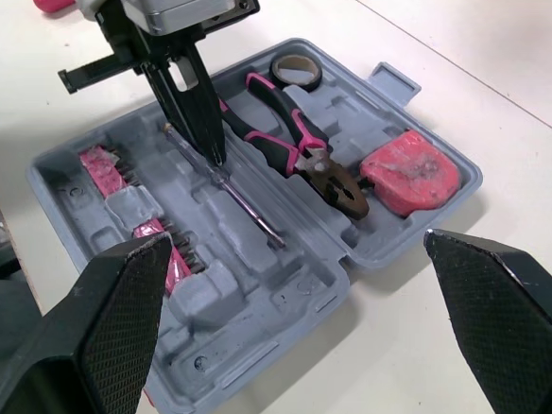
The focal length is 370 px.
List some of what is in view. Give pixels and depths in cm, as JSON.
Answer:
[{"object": "pink tape measure", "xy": [409, 170], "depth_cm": 25.0}, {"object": "tape roll", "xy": [298, 73], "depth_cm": 31.9}]

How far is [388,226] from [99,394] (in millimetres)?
210

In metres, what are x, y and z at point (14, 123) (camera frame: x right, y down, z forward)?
(-0.214, -0.069, 0.297)

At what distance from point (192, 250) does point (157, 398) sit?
0.273 feet

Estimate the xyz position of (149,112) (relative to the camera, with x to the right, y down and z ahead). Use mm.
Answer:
(-94, -70, 273)

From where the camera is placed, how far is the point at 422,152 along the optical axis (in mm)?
259

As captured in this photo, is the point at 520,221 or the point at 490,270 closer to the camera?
the point at 490,270

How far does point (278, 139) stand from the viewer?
263mm

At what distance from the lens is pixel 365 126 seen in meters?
0.286

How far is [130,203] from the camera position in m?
0.234

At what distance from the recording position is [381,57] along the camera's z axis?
1.149 feet

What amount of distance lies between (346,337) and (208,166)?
142mm

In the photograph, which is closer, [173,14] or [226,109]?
[173,14]

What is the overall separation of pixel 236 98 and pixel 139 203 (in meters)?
0.123

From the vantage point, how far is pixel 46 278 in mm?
226

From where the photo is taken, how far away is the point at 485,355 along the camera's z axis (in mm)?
77

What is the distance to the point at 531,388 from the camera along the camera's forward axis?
0.064m
